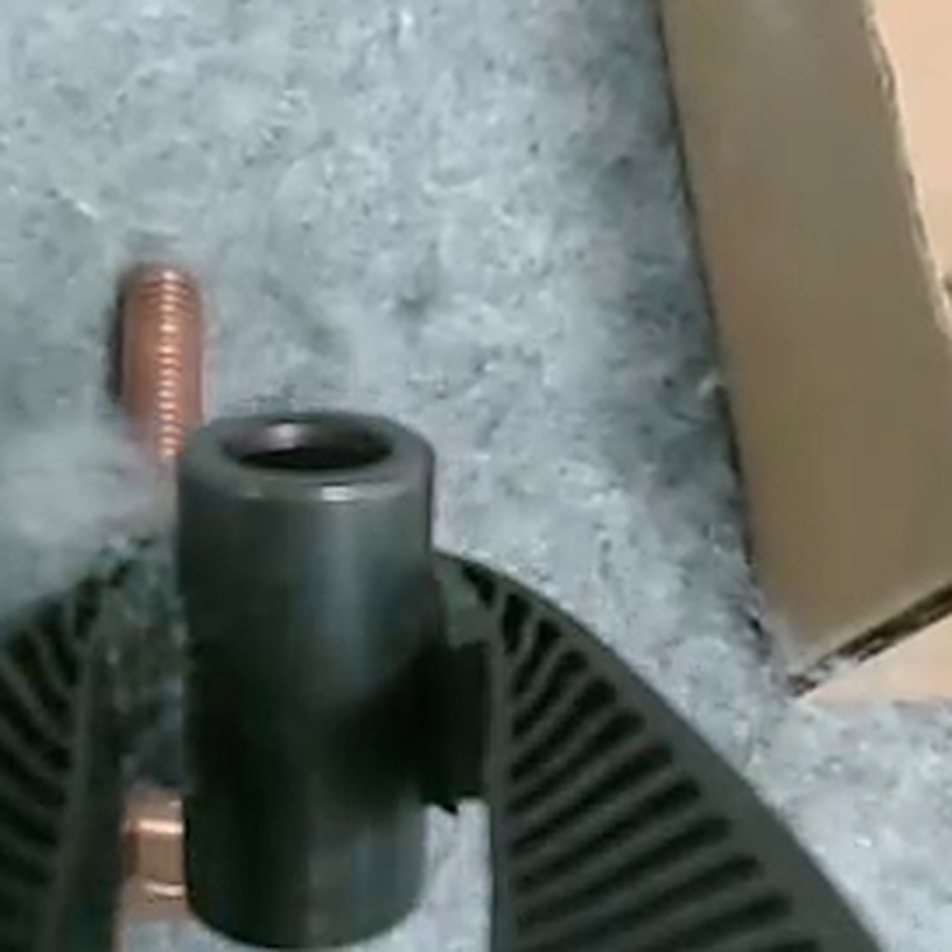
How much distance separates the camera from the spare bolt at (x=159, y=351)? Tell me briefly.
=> 0.183 m or so.
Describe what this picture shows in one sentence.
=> A black ribbed gripper is around a dark hollow cylinder above a speckled grey surface, with a copper-coloured threaded piece behind it and part of a cardboard box on the right.
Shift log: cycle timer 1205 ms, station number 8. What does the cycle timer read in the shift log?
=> 1205 ms
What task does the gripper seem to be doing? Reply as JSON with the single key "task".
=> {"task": "handling a dark hollow cylinder"}
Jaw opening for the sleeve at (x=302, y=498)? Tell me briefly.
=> About 0.017 m across.
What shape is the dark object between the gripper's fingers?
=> A hollow cylinder
